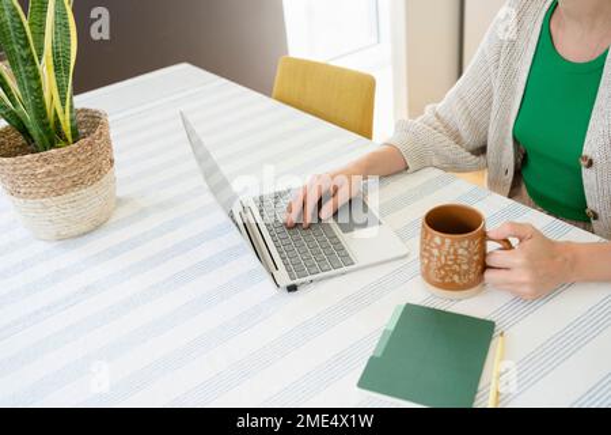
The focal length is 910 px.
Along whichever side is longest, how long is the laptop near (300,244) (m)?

Best guess, 0.301 m.

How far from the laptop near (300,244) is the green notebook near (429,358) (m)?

Around 0.273 m, point to point.

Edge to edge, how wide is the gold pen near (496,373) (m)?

Probably around 0.007 m.

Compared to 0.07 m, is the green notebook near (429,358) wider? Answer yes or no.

Yes.

